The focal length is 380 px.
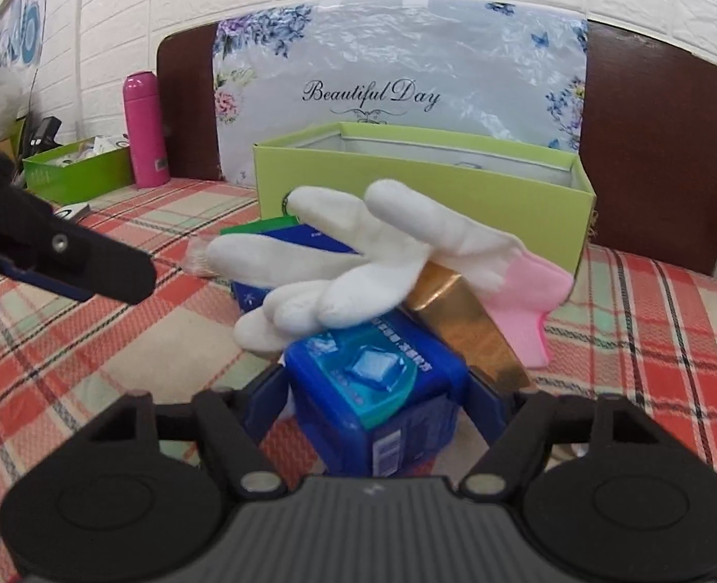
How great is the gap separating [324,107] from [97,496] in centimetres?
46.2

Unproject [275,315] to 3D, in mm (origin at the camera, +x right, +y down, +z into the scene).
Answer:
(-33, 9, 149)

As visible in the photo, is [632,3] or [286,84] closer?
[632,3]

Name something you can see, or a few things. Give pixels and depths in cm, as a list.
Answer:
- pink bottle [143,131]: 50.7 cm
- blue cube box [376,382]: 11.5 cm
- plaid table [669,356]: 20.3 cm

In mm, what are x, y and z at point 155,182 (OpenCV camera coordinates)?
(-338, -178, 555)

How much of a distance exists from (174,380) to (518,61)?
0.407 m

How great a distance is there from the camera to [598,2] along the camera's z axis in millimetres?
256

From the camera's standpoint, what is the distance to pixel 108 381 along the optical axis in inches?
7.60

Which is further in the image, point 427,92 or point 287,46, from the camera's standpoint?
point 287,46

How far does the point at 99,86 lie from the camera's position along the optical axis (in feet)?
2.042

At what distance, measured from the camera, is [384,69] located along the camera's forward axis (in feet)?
1.235

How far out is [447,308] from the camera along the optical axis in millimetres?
150

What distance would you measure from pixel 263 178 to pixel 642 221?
39.3 cm

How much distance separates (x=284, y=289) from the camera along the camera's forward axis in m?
0.173

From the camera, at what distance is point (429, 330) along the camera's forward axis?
0.487ft

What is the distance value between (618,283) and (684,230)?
0.474 feet

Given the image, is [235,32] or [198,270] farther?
[235,32]

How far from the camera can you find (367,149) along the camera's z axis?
0.426 m
